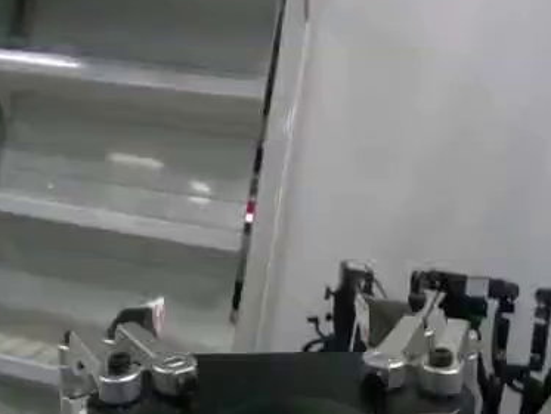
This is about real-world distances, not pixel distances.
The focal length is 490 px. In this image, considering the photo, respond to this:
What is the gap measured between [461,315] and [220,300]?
2.144ft

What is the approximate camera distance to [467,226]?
1.59 metres

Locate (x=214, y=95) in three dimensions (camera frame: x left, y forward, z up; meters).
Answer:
(0.141, 1.128, 0.257)

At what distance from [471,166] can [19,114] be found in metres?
1.47

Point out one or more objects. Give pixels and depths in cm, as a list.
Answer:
- metal shelving [70, 148]: 152.1 cm

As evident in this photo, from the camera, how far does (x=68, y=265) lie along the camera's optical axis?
1.48 metres

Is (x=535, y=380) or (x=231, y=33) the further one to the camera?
(x=231, y=33)

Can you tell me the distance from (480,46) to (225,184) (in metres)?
0.94

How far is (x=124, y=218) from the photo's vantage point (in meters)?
1.07

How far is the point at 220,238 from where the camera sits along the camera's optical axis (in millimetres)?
1071

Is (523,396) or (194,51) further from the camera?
(194,51)

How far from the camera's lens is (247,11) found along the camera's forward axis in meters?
1.50

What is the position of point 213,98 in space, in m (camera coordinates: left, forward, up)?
(0.147, 1.149, 0.255)

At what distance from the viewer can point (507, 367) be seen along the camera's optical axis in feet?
4.12

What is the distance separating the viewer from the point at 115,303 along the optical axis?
4.794 ft

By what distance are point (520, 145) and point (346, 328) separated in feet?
2.91

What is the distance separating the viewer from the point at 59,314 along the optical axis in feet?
4.83
